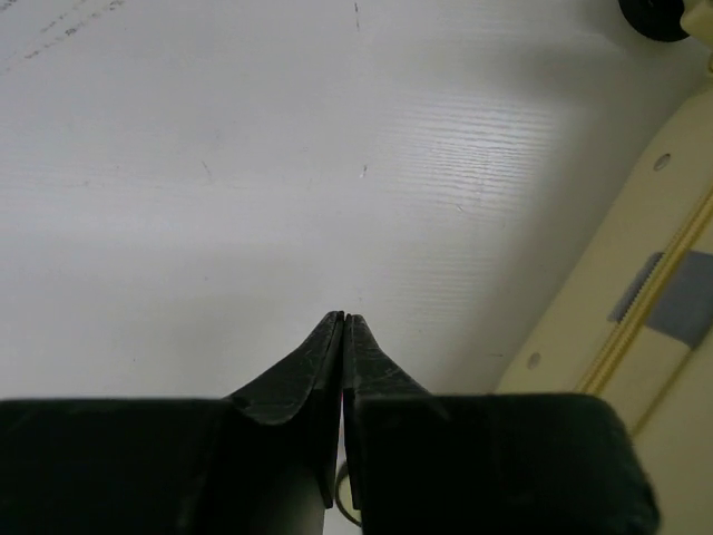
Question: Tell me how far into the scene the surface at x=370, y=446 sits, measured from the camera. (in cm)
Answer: Its depth is about 3.1 cm.

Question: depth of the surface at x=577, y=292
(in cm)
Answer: Looks like 24.6 cm.

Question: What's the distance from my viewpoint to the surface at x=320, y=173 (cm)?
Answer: The camera is 27.3 cm from the surface at x=320, y=173.

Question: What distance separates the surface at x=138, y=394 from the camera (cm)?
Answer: 29.5 cm.

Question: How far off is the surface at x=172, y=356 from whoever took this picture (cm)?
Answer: Maybe 29.1 cm.

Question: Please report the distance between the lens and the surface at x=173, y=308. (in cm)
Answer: The depth is 28.7 cm.

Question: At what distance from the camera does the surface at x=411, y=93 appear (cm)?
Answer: I'd say 26.6 cm.

